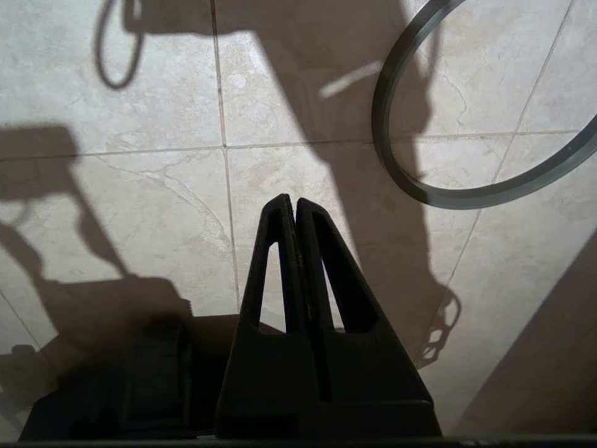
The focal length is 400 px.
Question: If I'm looking through this camera, how far away is the surface at x=188, y=294?
Answer: 0.522m

Question: If I'm looking through this camera, how far away is the surface at x=133, y=87?
Answer: 0.333m

Question: If I'm looking through this camera, how far away is the surface at x=586, y=360?
Answer: 0.801m

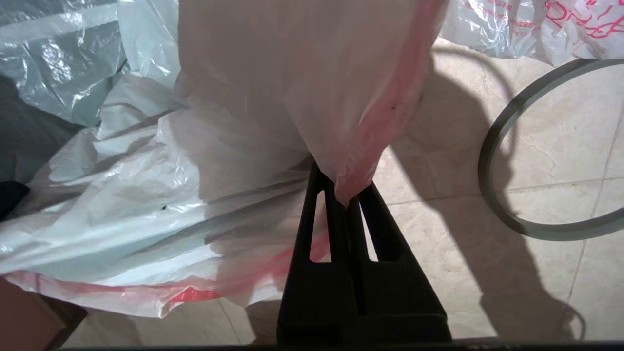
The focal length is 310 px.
Question: If I'm looking through this camera, how far away is the surface at x=507, y=19?
Answer: 0.275m

Question: If I'm looking through this camera, how far away is the surface at x=576, y=187?
Answer: 0.410m

Question: If I'm looking through this camera, how far away is the surface at x=590, y=173?
Answer: 0.399m

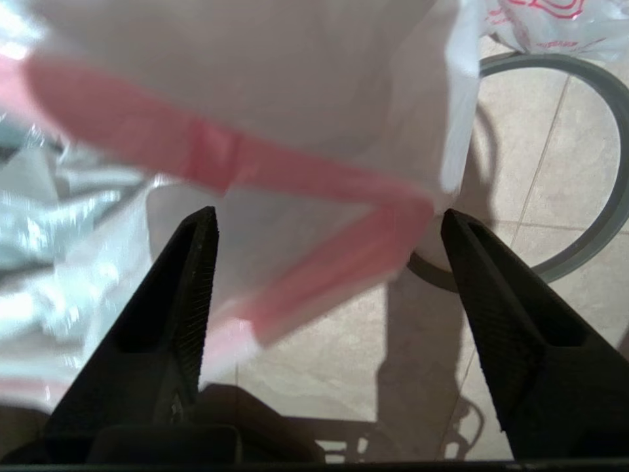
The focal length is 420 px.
Question: If I'm looking through this camera, how far away is the surface at x=576, y=174?
Answer: 0.421m

Question: If I'm looking through this camera, how far away is the surface at x=443, y=448?
Answer: 0.622m

Question: If I'm looking through this camera, how far away is the surface at x=498, y=221?
Answer: 0.447m

